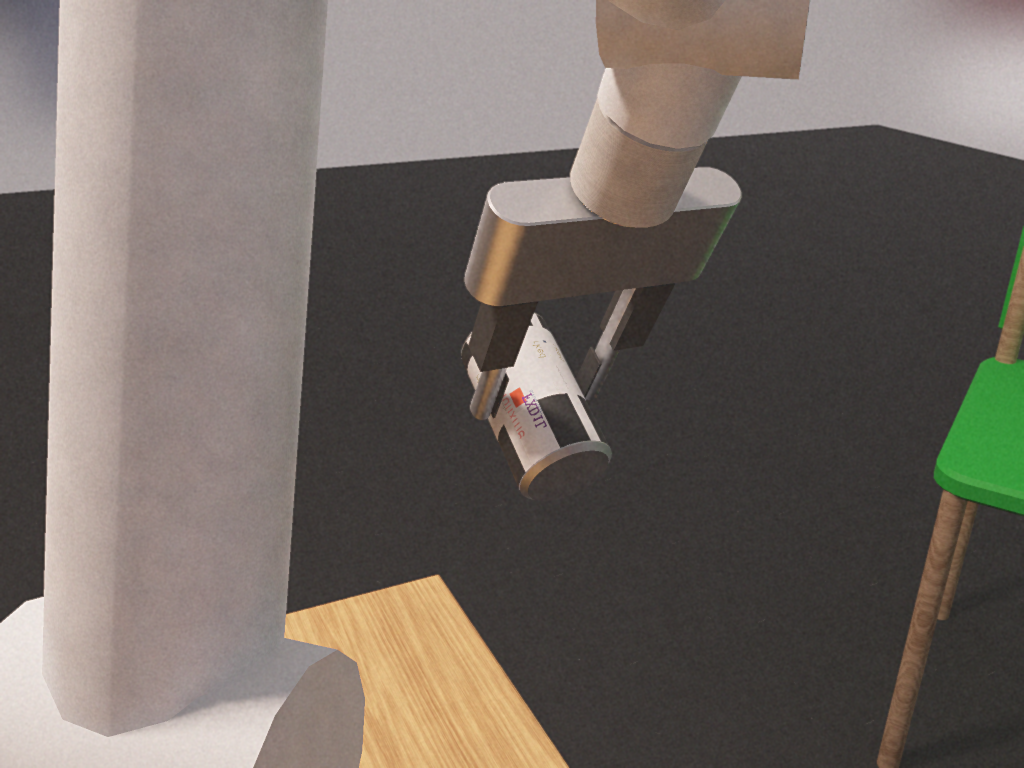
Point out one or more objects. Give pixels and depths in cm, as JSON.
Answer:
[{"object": "can", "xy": [545, 421], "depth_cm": 63.2}]

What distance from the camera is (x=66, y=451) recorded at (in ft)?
0.775

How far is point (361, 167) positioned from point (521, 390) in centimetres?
397.6

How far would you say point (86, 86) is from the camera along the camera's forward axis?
0.220 m

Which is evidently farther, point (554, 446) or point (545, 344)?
point (545, 344)

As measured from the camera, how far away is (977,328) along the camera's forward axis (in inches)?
110.33

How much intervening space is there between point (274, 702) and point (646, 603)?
1.443m

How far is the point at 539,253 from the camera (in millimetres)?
522

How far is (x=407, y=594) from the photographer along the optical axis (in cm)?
64.0

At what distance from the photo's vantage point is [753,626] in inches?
62.30

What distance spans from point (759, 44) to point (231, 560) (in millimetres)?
308

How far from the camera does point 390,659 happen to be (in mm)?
584

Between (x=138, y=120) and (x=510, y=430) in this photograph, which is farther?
(x=510, y=430)

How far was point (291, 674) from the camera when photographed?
0.253 m

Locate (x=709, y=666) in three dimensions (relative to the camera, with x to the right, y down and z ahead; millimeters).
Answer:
(301, 431, 1494)

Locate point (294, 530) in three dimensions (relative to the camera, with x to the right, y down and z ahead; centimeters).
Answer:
(-39.9, 26.9, 180.0)

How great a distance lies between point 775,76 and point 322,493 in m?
1.598

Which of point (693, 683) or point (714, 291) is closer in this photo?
point (693, 683)
